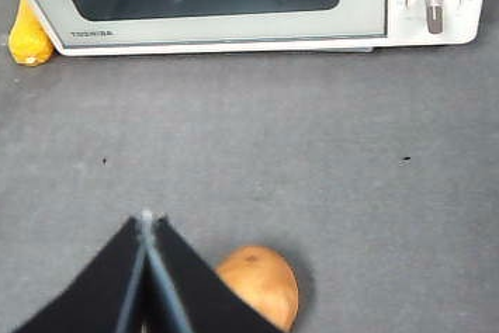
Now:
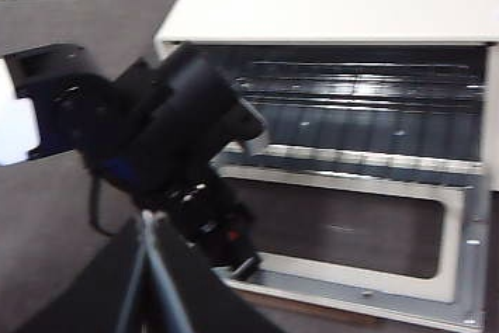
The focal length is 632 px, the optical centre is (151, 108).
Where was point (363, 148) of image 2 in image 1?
[244, 15]
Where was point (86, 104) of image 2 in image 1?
moved
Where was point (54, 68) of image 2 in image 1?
moved
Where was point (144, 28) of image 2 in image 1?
out of view
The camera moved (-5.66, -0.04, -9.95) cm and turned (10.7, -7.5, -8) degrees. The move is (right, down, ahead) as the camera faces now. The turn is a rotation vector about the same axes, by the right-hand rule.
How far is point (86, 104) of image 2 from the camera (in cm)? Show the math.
Same point in image 1: it moved, so can't triangulate
Depth ≈ 40.1 cm
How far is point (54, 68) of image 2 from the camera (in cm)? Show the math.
Same point in image 1: it moved, so can't triangulate
Depth ≈ 39.5 cm
